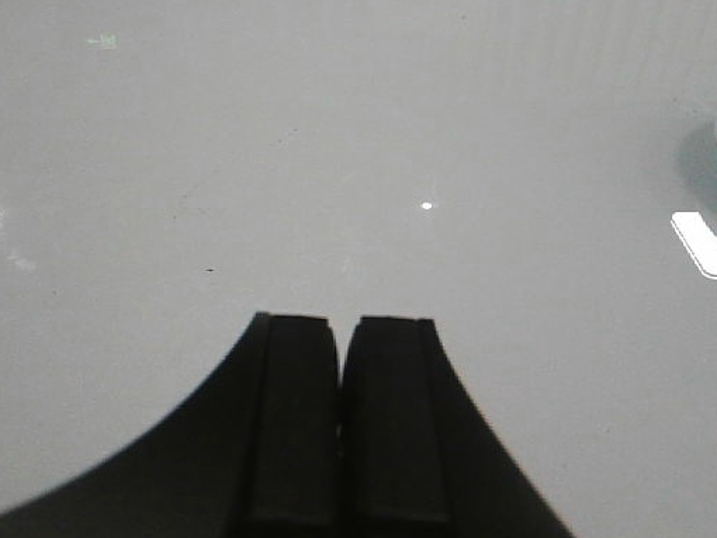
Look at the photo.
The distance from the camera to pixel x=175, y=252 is 36.9 cm.
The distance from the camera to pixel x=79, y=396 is 29.7 cm.
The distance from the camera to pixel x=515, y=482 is 8.1 cm.
